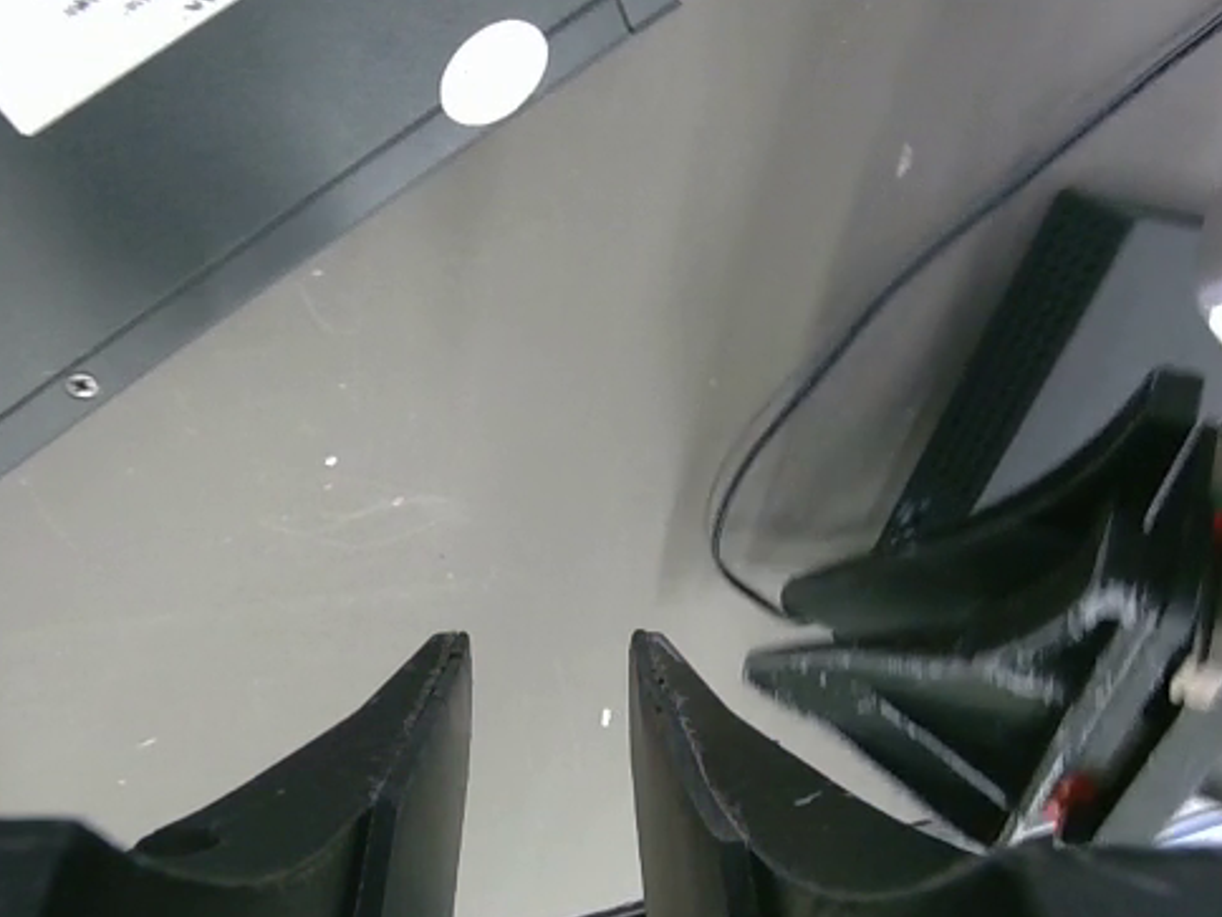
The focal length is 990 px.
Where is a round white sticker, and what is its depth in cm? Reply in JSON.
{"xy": [493, 69], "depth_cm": 16.5}
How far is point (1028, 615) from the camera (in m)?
0.208
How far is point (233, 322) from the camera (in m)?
0.199
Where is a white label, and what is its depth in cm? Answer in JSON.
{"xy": [87, 13], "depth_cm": 13.9}
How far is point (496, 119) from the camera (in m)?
0.170
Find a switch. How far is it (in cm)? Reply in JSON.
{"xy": [225, 175], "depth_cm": 15.8}
